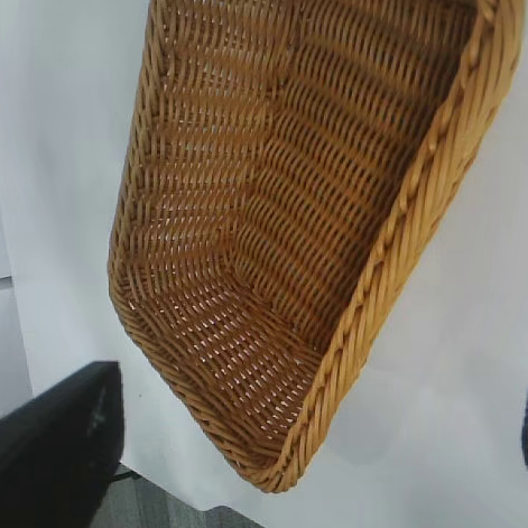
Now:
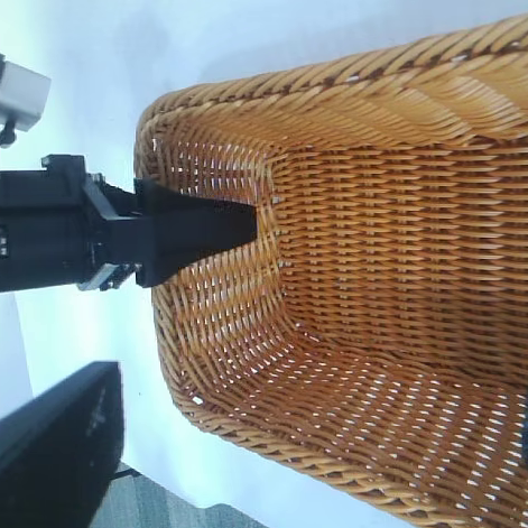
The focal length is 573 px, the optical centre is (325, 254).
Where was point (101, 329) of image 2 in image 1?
[101, 329]
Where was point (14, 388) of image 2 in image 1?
[14, 388]
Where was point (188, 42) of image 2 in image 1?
hidden
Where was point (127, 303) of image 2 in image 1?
hidden
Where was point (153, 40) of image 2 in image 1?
hidden
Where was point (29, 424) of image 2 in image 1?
on the gripper
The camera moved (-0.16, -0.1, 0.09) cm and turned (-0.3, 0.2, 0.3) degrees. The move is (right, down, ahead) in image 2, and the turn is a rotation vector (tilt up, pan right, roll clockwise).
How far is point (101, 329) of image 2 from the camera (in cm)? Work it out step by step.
Same point in image 1: (101, 329)
Lens distortion: small
Corrected for the turn = (101, 329) rotated by (0.3, -0.2, -0.3) degrees = (99, 327)
Parallax in x = 99 − 101 = -2 px, too small to triangulate
Depth by eye ≈ 56.8 cm
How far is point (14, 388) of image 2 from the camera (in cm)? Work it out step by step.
Same point in image 1: (14, 388)
Lens distortion: small
Corrected for the turn = (14, 388) rotated by (0.3, -0.2, -0.3) degrees = (12, 387)
Parallax in x = 12 − 14 = -2 px, too small to triangulate
Depth by eye ≈ 74.2 cm
